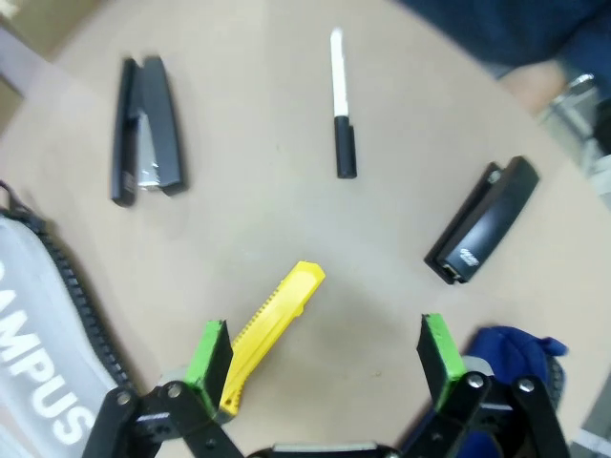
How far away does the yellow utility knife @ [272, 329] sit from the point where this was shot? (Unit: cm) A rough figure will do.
24 centimeters
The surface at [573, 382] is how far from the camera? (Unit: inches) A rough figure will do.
11 inches
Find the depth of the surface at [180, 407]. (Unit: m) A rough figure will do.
0.09 meters
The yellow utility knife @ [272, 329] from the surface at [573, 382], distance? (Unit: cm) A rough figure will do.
34 centimeters
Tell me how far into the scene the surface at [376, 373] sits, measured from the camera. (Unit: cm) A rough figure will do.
25 centimeters
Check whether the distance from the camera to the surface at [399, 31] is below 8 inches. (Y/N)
N
